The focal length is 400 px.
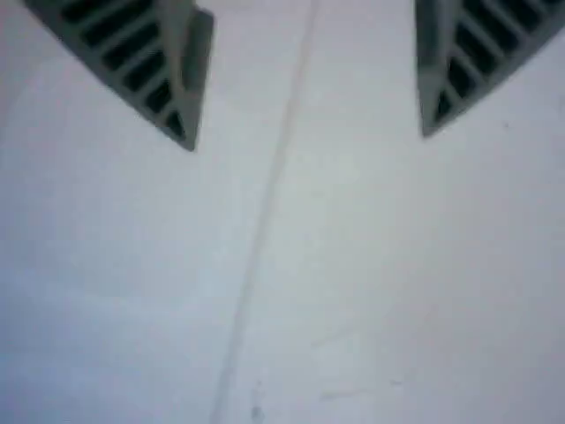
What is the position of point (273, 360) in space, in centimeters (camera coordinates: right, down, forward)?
(0.0, 7.9, 20.6)

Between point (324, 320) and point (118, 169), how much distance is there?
0.418 ft

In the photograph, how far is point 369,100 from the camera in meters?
0.196

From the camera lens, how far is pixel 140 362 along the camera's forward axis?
206mm

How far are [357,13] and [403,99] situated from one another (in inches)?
1.83

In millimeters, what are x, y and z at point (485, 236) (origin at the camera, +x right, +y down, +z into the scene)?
(106, 15, 200)

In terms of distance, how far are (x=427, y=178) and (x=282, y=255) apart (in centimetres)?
8.1

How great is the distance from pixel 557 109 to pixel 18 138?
0.866 feet

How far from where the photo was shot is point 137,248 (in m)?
0.202

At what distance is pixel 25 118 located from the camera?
19.7cm

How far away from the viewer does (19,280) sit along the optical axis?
20.3 cm

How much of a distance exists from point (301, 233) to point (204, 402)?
0.329ft

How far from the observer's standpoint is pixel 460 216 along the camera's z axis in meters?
0.200

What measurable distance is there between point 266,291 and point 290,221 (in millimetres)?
38

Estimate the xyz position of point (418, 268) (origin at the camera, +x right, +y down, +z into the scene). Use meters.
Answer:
(0.073, 0.031, 0.202)

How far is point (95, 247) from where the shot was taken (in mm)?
202

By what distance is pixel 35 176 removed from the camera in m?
0.199

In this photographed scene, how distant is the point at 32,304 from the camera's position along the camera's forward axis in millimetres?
204
